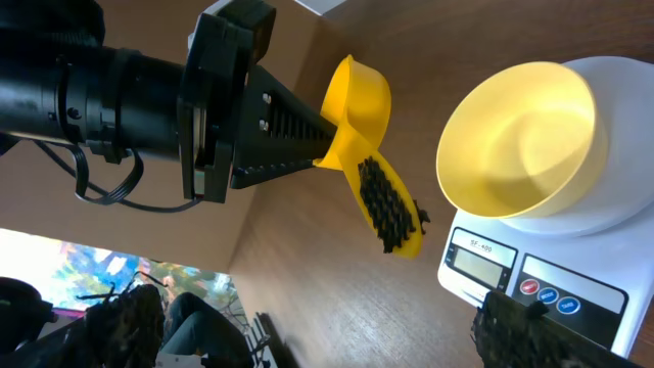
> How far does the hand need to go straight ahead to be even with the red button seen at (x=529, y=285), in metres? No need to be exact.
0.13 metres
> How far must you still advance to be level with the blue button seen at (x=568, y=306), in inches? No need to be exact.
4 inches
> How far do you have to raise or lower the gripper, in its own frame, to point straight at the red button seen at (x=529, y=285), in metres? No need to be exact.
0.11 metres down
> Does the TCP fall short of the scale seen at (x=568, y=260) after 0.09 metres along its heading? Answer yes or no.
Yes
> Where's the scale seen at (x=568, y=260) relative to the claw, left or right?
Right
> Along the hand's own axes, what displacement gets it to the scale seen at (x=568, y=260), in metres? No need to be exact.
0.18 metres to the right, 0.08 metres down, 0.12 metres forward
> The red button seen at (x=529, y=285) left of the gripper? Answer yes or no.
No
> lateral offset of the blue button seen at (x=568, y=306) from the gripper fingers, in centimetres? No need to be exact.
17 centimetres to the right
